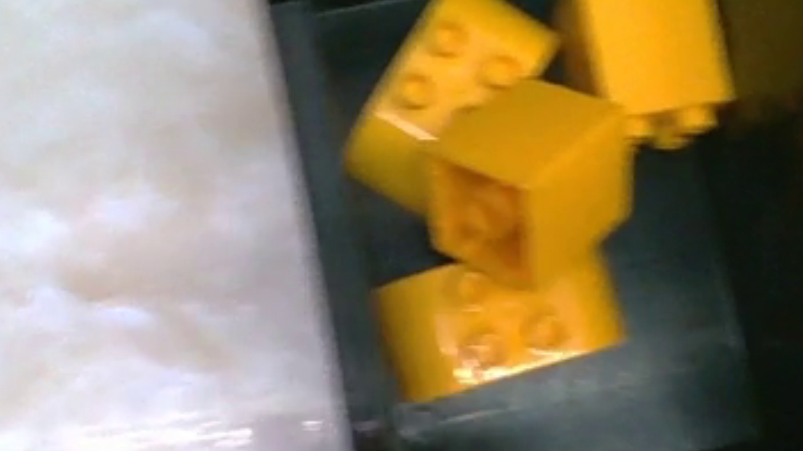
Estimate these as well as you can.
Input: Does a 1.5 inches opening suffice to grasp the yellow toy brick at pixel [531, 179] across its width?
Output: No
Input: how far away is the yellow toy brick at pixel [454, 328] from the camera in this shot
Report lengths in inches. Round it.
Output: 9 inches
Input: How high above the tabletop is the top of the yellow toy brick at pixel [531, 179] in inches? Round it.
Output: 2 inches
